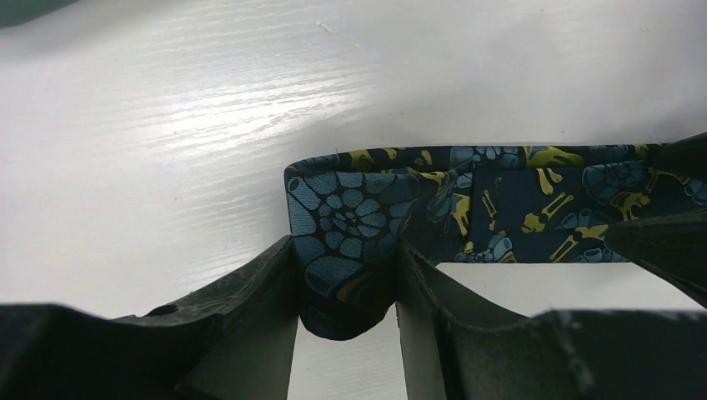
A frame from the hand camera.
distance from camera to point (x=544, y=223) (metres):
0.195
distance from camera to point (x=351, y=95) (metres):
0.182
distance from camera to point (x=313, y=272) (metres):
0.121
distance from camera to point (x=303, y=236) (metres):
0.119
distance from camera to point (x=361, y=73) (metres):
0.181
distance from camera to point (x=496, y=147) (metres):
0.192
